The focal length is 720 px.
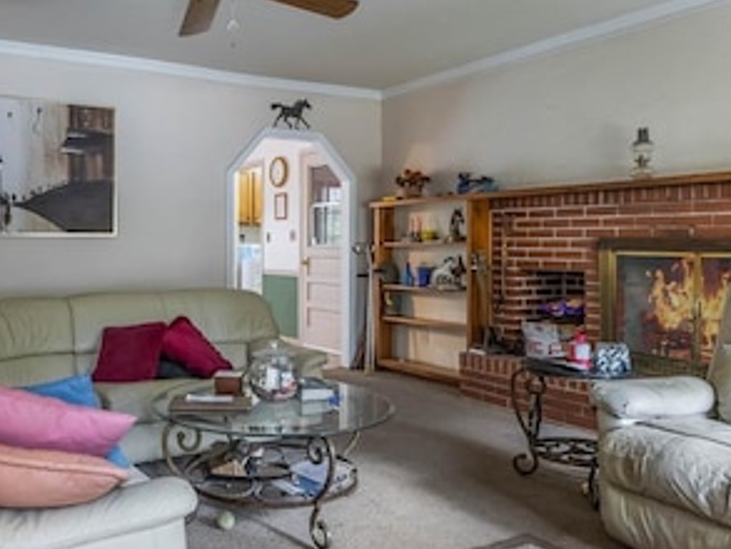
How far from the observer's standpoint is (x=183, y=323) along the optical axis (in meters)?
4.04

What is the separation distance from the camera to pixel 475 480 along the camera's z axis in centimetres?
357

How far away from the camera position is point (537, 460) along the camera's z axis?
148 inches

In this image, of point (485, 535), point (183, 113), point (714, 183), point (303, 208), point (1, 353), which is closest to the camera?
point (485, 535)

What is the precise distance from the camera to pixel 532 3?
4.25 m

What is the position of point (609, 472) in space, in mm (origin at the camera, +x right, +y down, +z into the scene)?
(882, 736, 2895)

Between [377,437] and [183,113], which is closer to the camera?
[377,437]

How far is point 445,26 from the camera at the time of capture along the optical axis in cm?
459

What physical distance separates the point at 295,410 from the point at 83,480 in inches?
52.5

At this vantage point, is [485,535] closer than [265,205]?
Yes

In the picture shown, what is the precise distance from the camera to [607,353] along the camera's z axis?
3585mm

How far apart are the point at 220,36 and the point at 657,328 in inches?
126

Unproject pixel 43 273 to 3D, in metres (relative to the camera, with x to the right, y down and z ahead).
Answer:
(-2.25, -0.01, 4.69)

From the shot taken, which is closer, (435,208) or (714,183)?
(714,183)

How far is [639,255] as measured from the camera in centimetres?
461

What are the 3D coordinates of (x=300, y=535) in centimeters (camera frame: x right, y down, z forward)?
(-27, 102, 285)

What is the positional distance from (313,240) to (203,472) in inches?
164

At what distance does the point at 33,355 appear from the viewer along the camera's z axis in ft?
12.2

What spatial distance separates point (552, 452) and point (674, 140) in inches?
78.1

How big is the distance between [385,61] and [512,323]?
2127 mm

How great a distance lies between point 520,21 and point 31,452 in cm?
394

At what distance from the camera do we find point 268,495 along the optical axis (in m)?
3.11

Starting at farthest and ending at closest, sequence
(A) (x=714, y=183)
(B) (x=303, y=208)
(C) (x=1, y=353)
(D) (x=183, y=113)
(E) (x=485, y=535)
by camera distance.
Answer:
(B) (x=303, y=208), (D) (x=183, y=113), (A) (x=714, y=183), (C) (x=1, y=353), (E) (x=485, y=535)
